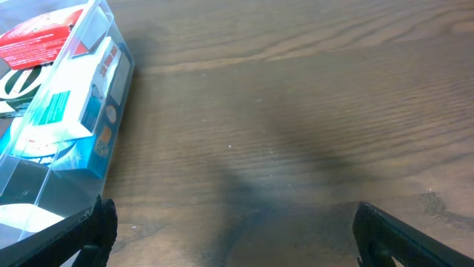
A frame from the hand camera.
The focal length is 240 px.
sideways and up-down end effector shift to the red box seen at 32,43:
left: 19 centimeters / up: 5 centimeters
gripper advance to level with the red box seen at 32,43:
17 centimeters
